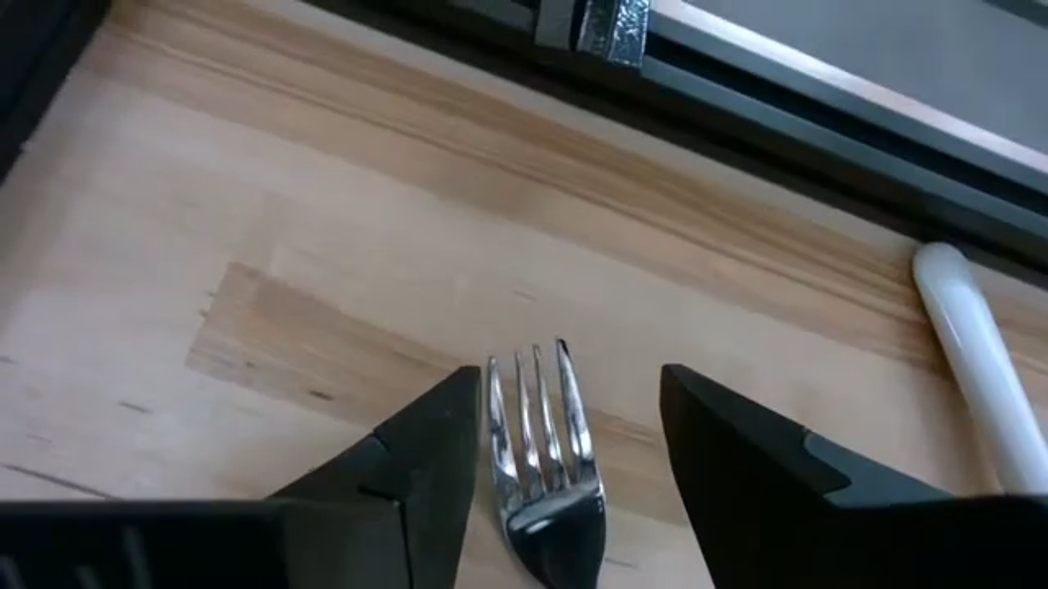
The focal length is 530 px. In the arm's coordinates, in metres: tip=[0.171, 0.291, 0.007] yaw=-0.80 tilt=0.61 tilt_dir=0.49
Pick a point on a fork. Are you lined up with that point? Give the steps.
Fork: pixel (560, 527)
Spot straight below the gripper: (561, 394)
Error right in the image ≈ 0.000 m
Error up in the image ≈ -0.029 m
Image right, in the arm's axes = (cos(yaw), sin(yaw)) = (cos(-0.80), sin(-0.80)) = (0.697, -0.717)
Image up, in the arm's axes = (-sin(yaw), cos(yaw)) = (0.717, 0.697)
Move = error right * image right + error up * image up = 0.000 * (0.697, -0.717) + (-0.029) * (0.717, 0.697) = (-0.021, -0.020) m
Target = tip + move = (0.171, 0.291) + (-0.021, -0.020) = (0.150, 0.271) m
Distance to move = sqrt((-0.021)^2 + (-0.020)^2) = 0.029 m
Lined up (within 0.02 m)? 0.029 >= 0.02, so no
